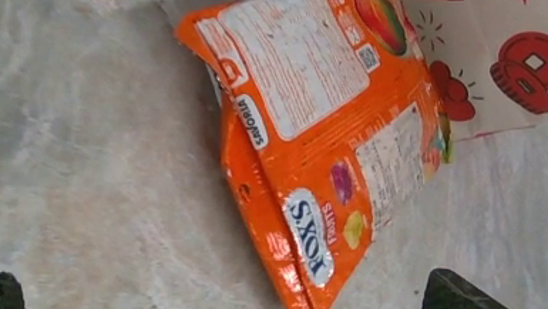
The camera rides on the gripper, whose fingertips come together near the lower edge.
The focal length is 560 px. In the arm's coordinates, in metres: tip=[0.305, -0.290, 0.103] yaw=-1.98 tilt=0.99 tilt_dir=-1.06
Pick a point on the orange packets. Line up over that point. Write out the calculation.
Orange packets: pixel (320, 138)
Where the gripper would land: (3, 282)
Offset right in the image ~ 0.117 m
Offset up in the image ~ 0.055 m
Image right, in the arm's axes = (cos(yaw), sin(yaw)) = (cos(-1.98), sin(-1.98)) = (-0.398, -0.917)
Image up, in the arm's axes = (-sin(yaw), cos(yaw)) = (0.917, -0.398)
Move = offset right * image right + offset up * image up = 0.117 * (-0.398, -0.917) + 0.055 * (0.917, -0.398) = (0.004, -0.129) m
New position = tip + move = (0.305, -0.290) + (0.004, -0.129) = (0.309, -0.419) m
Distance to move = sqrt(0.004**2 + (-0.129)**2) = 0.129 m
Lined up before moving (within 0.02 m)? 0.129 >= 0.02, so no
